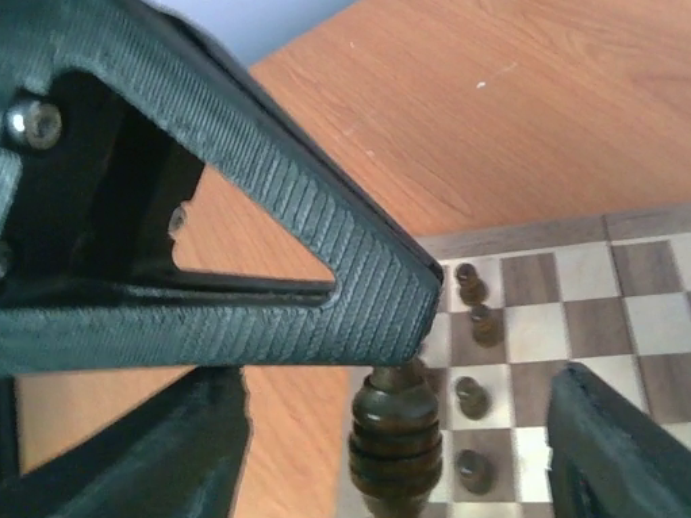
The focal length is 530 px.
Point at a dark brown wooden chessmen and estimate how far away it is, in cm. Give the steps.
Position in the image: (394, 440)
Opposite edges: (349, 442), (441, 442)
Apparent size = 441 - 349 = 92 px
Real size: about 1.5 cm
Depth = focal length * real size / apparent size = 530 * 1.5 / 92 = 8.6 cm
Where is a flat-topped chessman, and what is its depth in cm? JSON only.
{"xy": [472, 290], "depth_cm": 27.8}
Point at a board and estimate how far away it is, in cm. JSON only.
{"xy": [649, 296], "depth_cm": 26.1}
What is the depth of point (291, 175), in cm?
7.8
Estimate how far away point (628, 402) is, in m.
0.07
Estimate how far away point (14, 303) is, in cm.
7.7
